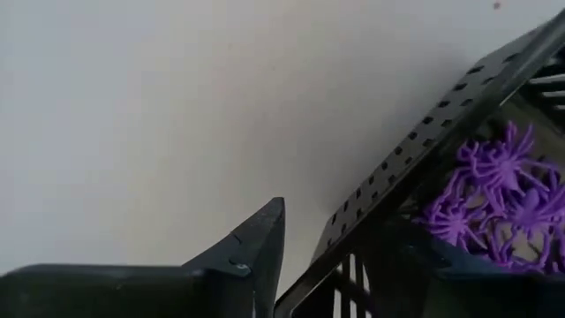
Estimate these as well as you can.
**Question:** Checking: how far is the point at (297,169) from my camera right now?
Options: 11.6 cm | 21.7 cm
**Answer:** 11.6 cm

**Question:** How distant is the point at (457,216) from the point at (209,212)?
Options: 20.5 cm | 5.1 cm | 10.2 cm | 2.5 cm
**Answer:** 10.2 cm

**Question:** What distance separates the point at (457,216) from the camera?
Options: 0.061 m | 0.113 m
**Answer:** 0.113 m

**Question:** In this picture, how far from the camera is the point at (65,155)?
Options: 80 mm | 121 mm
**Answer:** 121 mm

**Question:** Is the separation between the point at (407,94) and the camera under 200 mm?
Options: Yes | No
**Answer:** Yes

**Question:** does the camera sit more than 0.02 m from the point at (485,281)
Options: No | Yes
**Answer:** Yes

